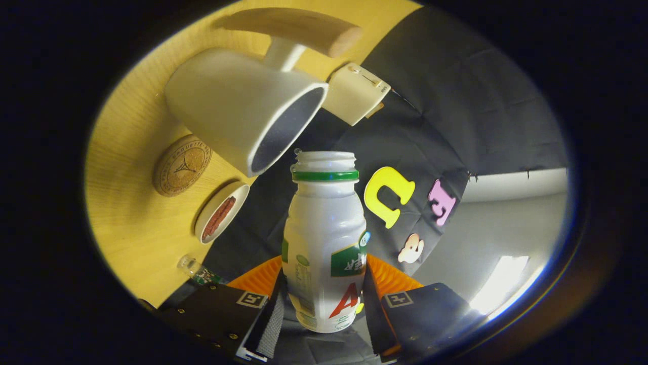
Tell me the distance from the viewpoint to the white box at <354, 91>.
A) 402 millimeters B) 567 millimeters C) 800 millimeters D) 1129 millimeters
A)
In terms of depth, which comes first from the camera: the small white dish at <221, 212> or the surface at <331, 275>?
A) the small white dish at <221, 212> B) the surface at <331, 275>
B)
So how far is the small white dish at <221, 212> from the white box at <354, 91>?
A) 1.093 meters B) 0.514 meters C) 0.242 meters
B)
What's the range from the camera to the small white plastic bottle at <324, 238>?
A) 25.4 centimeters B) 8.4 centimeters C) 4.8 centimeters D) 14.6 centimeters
B)
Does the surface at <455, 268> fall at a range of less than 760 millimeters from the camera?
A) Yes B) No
B)
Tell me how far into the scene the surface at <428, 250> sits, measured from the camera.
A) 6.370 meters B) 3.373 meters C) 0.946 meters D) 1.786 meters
C)
